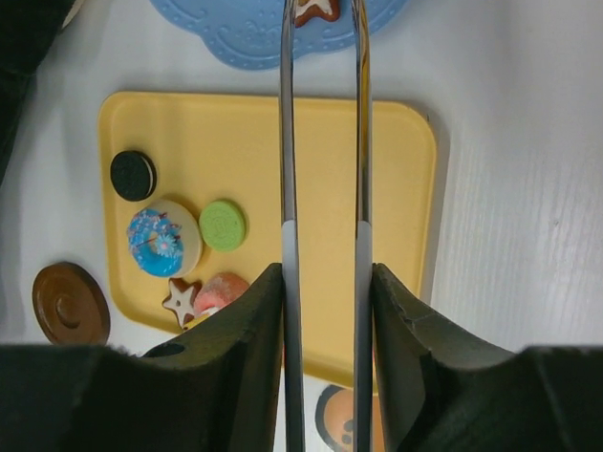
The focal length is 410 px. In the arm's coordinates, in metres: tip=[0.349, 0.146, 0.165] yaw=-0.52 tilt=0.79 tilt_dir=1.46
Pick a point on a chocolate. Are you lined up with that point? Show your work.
Chocolate: at (71, 309)
Where the gripper would land if lowered straight down: (413, 211)
Gap right in the picture ~ -0.375 m
Gap up in the picture ~ -0.130 m
Picture right, in the arm's axes = (cos(yaw), sin(yaw)) = (cos(-0.52), sin(-0.52)) = (0.868, -0.497)
Picture up, in the arm's axes = (-sin(yaw), cos(yaw)) = (0.497, 0.868)
Move = gap right * picture right + gap up * picture up = -0.375 * (0.868, -0.497) + (-0.130) * (0.497, 0.868) = (-0.390, 0.074) m
New position = tip + move = (0.349, 0.146) + (-0.390, 0.074) = (-0.041, 0.220) m
Distance to move = sqrt((-0.390)**2 + 0.074**2) = 0.397 m
Lined up (within 0.02 m)? 0.397 >= 0.02, so no
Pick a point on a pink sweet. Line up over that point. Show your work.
Pink sweet: at (226, 287)
Where the gripper would land if lowered straight down: (413, 211)
Gap right in the picture ~ -0.154 m
Gap up in the picture ~ -0.072 m
Picture right, in the arm's axes = (cos(yaw), sin(yaw)) = (cos(-0.52), sin(-0.52)) = (0.868, -0.497)
Picture up, in the arm's axes = (-sin(yaw), cos(yaw)) = (0.497, 0.868)
Move = gap right * picture right + gap up * picture up = -0.154 * (0.868, -0.497) + (-0.072) * (0.497, 0.868) = (-0.169, 0.014) m
New position = tip + move = (0.349, 0.146) + (-0.169, 0.014) = (0.180, 0.160) m
Distance to move = sqrt((-0.169)**2 + 0.014**2) = 0.170 m
Lined up already (within 0.02 m)? 0.170 >= 0.02, so no
